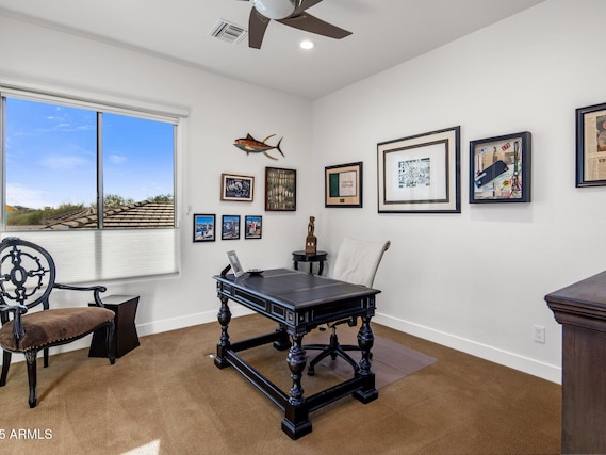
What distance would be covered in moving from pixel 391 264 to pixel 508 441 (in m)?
2.07

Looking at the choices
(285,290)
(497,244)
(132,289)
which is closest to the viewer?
(285,290)

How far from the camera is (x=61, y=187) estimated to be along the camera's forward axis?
3.20m

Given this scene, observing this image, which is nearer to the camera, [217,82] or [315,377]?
[315,377]

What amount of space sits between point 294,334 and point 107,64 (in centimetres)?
318

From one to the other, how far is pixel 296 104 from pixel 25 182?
10.4 ft

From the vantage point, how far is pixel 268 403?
2.28 metres

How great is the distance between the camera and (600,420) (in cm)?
67

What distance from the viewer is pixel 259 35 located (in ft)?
8.24

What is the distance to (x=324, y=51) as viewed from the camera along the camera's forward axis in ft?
11.0

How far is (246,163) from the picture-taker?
427cm

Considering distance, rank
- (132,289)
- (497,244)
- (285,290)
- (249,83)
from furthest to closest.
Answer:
(249,83)
(132,289)
(497,244)
(285,290)

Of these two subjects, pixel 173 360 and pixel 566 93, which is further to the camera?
pixel 173 360

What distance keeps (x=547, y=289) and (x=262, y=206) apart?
316 cm

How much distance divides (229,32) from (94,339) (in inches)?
117

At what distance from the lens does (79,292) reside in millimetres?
3259

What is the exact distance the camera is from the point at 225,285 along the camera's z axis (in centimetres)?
279

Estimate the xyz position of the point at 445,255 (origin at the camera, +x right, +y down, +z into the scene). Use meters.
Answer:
(1.40, 0.27, 3.24)

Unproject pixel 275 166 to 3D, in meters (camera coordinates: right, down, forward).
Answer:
(-0.36, -0.81, 4.51)

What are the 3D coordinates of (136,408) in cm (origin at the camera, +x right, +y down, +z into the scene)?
(-108, 118, 224)

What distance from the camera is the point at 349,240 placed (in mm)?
3199

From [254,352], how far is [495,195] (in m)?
2.54

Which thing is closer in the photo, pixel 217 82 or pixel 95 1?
pixel 95 1
